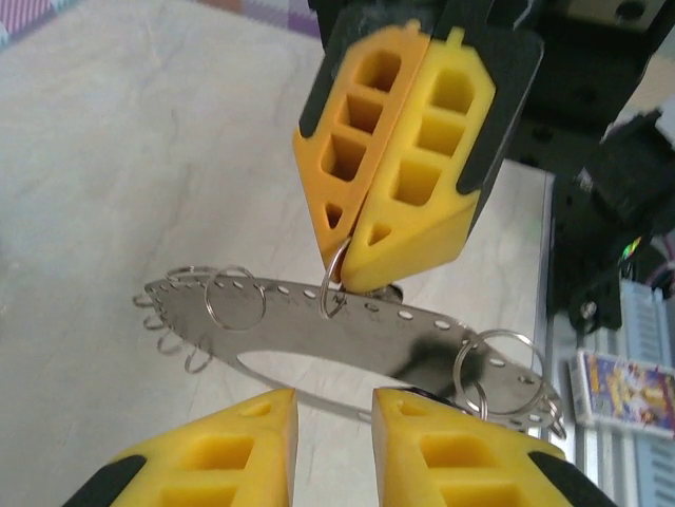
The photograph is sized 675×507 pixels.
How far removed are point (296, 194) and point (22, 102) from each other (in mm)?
346

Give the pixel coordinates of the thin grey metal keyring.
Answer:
[323,307]

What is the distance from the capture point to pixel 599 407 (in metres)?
0.333

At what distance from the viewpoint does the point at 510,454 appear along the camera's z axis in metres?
0.063

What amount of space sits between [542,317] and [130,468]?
0.414 m

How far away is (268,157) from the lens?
47.8cm

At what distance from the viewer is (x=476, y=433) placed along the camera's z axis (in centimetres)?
7.0

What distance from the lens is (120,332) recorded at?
346 millimetres

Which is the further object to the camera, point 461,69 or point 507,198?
point 507,198

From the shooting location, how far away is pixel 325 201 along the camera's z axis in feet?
0.344

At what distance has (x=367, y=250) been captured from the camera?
0.101 metres

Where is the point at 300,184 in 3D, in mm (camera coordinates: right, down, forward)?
(-35, -78, 460)

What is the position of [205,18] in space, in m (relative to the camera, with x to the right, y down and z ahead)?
(-0.193, -0.360, 0.626)

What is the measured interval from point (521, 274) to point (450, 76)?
14.65 inches

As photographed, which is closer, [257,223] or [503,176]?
[257,223]

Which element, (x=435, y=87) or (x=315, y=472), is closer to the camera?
(x=435, y=87)

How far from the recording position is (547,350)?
382 mm

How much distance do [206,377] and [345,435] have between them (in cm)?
12.0
